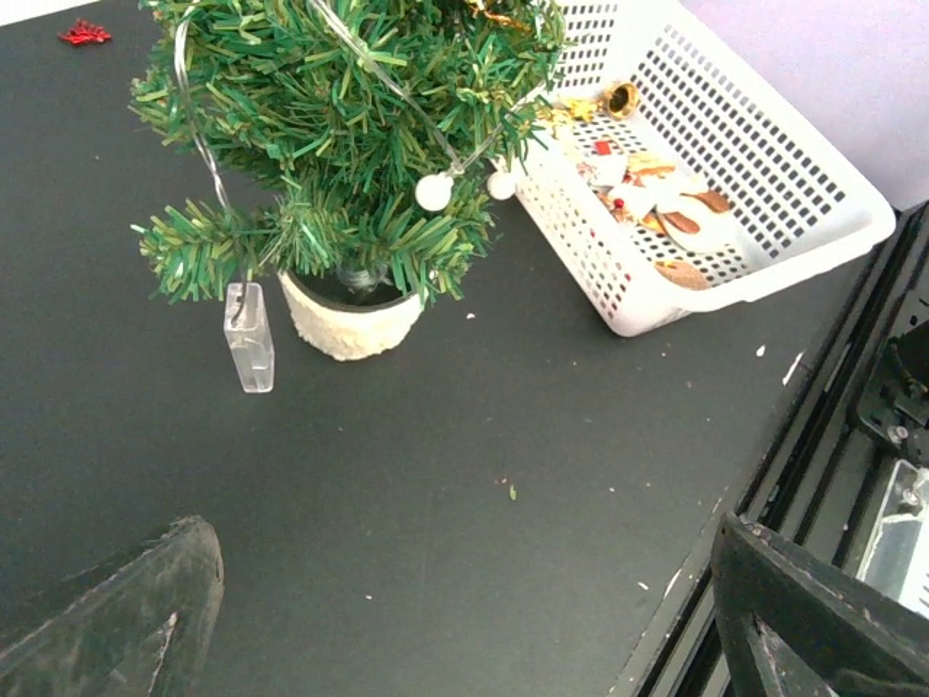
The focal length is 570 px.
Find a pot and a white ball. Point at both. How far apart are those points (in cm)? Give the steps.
Pot: at (350, 333), depth ≈ 35.5 cm
White ball: at (433, 189), depth ≈ 24.1 cm
Gap across the image ≈ 8.1 cm
Depth gap = 35.5 - 24.1 = 11.4 cm
Straight-line distance = sqrt(gap across the image^2 + depth gap^2) = sqrt(8.1^2 + 11.4^2) = 14.0 cm
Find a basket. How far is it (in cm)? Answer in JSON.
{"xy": [807, 211], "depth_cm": 49.0}
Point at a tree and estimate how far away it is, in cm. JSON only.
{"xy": [292, 112], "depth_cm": 21.6}
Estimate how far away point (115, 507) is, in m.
0.32
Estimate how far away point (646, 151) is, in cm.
58.4
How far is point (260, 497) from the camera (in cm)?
33.5
